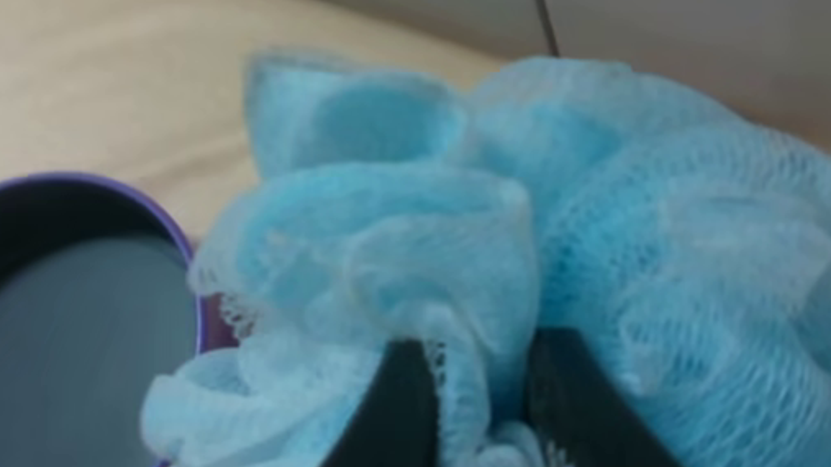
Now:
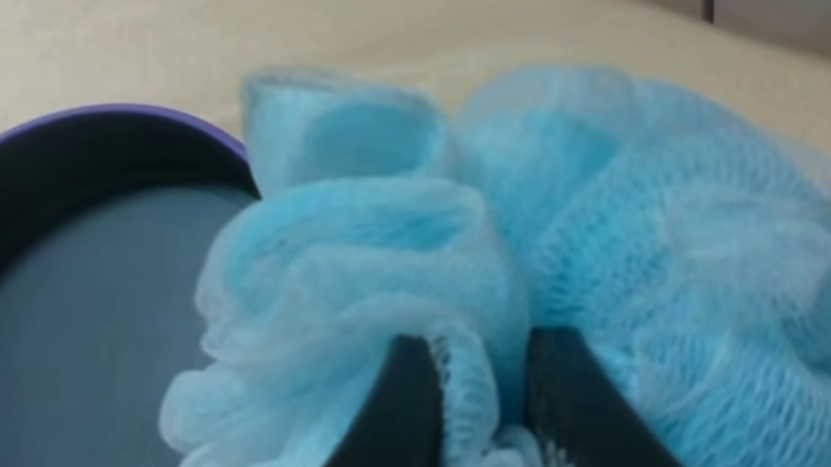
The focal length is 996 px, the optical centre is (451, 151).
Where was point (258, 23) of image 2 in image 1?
[172, 93]
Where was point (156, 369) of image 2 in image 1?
[93, 395]
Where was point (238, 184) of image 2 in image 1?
[157, 234]
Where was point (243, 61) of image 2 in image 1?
[161, 127]
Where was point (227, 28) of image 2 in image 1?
[146, 99]
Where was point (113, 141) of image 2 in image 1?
[49, 204]
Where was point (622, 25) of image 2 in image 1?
[475, 78]
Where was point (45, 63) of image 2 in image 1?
out of view
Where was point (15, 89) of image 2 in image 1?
out of view
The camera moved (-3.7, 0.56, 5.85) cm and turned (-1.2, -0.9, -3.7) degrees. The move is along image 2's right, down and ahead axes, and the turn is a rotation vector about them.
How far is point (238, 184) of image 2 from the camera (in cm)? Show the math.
In image 1: (157, 234)
Lens distortion: small
With the camera's turn undone = (157, 234) rotated by (1.2, 0.9, 3.7) degrees = (170, 194)
Shift in x = 170 − 238 = -68 px
Pixels from centre = 170 − 451 = -281 px
Depth = (focal length × move right − pixels from centre × move ahead) / shift = (996 × (-3.7) − (-281) × 5.85) / (-68) = (-3685.2 − (-1643.85)) / (-68) = -2041.35 / (-68) = 30.0 cm
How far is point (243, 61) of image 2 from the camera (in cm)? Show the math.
In image 1: (161, 127)
Lens distortion: small
With the camera's turn undone = (161, 127) rotated by (1.2, 0.9, 3.7) degrees = (180, 88)
Shift in x = 180 − 243 = -63 px
Pixels from centre = 180 − 451 = -271 px
Depth = (focal length × move right − pixels from centre × move ahead) / shift = (996 × (-3.7) − (-271) × 5.85) / (-63) = (-3685.2 − (-1585.35)) / (-63) = -2099.85 / (-63) = 33.3 cm
